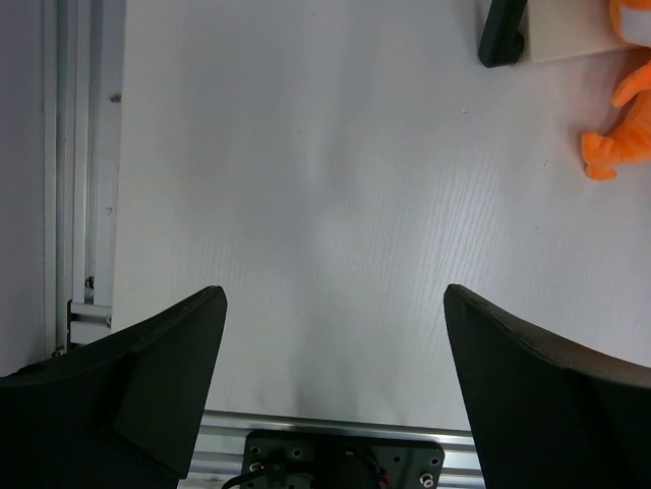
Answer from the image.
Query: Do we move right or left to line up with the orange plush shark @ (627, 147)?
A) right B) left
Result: A)
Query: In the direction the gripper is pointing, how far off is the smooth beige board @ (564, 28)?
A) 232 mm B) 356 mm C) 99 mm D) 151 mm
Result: A)
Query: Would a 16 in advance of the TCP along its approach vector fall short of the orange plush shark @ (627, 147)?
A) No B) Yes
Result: A)
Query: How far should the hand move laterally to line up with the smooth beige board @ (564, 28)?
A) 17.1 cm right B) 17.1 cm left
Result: A)
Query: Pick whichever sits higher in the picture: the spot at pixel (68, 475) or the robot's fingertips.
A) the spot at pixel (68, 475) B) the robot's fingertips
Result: B)
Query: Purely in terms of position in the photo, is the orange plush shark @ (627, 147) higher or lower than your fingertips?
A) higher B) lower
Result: A)
